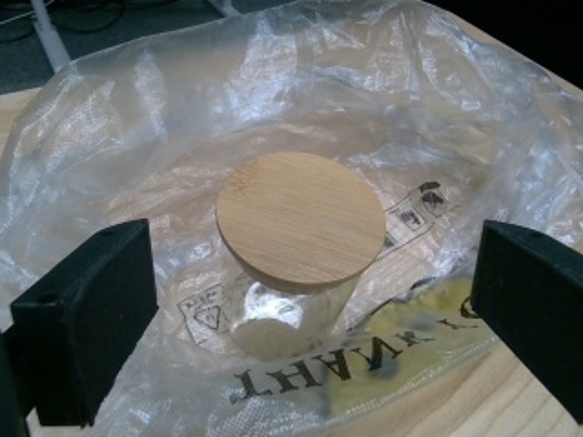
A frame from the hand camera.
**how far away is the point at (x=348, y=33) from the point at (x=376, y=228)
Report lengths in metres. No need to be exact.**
distance from the point at (x=376, y=228) to the point at (x=348, y=33) is roughly 0.16 m

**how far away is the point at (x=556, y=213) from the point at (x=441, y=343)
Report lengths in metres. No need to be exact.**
distance from the point at (x=441, y=343) to the point at (x=556, y=213) is roughly 0.11 m

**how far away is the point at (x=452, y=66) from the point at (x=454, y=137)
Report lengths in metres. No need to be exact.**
distance from the point at (x=454, y=137) to the point at (x=452, y=66) is roughly 0.07 m

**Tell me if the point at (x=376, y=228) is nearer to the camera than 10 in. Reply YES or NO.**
YES

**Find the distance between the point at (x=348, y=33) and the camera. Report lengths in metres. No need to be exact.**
The distance between the lens and the point at (x=348, y=33) is 0.25 m.

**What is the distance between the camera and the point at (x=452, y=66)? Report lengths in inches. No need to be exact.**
From the lens, the point at (x=452, y=66) is about 10 in away.

